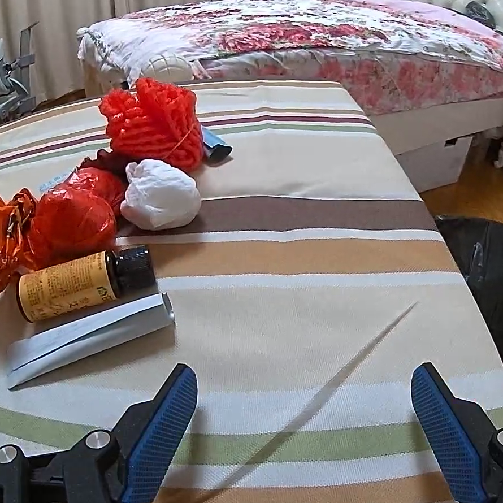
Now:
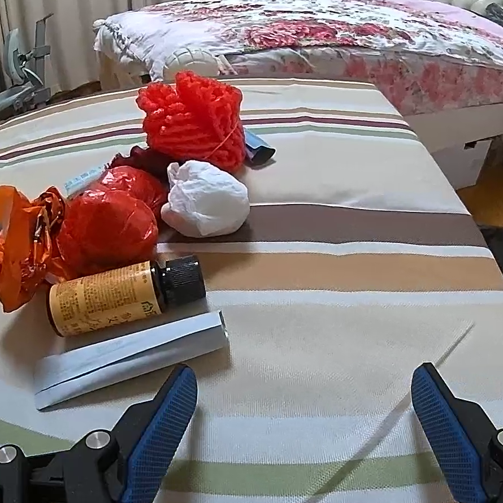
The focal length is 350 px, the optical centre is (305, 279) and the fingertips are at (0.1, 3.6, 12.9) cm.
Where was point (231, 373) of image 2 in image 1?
[175, 350]
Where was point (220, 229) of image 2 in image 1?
[170, 220]
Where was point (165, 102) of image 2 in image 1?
[124, 107]
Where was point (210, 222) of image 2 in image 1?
[160, 214]
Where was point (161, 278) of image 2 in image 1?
[115, 265]
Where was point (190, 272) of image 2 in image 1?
[141, 259]
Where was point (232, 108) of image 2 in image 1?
[187, 110]
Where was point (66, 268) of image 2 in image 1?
[36, 261]
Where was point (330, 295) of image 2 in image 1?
[273, 279]
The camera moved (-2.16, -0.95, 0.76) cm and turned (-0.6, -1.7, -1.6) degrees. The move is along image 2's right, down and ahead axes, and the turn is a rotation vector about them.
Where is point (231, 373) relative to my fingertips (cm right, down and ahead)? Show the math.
Same point in image 1: (175, 350)
Lens distortion: too large to triangulate
Depth by eye ~ 12.8 cm
Right of the camera ~ -2.8 cm
Down from the camera ~ 3.6 cm
Offset = (right, down, depth) - fingertips = (-2.8, 3.6, 12.8) - (0.1, 3.6, 12.9) = (-2.9, 0.0, -0.1) cm
Would the fingertips close on that exact spot? maybe
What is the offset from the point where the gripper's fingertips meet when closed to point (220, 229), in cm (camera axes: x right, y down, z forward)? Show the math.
Same point in image 1: (170, 220)
Lens distortion: too large to triangulate
Depth by eye ~ 15.9 cm
Right of the camera ~ -4.0 cm
Down from the camera ~ -2.4 cm
Offset = (right, down, depth) - fingertips = (-4.0, -2.4, 15.9) - (0.1, 3.6, 12.9) = (-4.1, -6.0, 3.0) cm
Would the fingertips close on that exact spot? no
